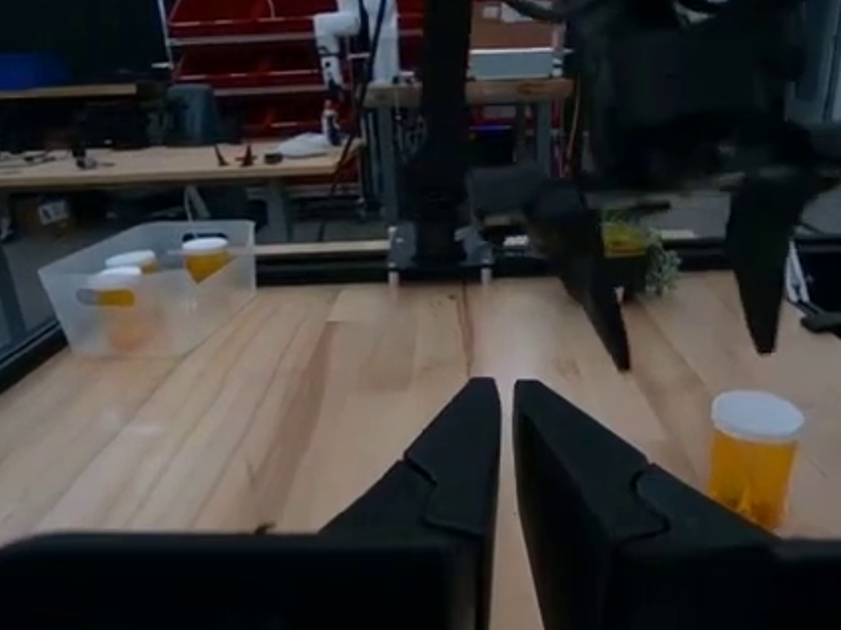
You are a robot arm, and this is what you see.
1. What gripper opening do I need for the white cap at (x=760, y=417)?
46 millimeters.
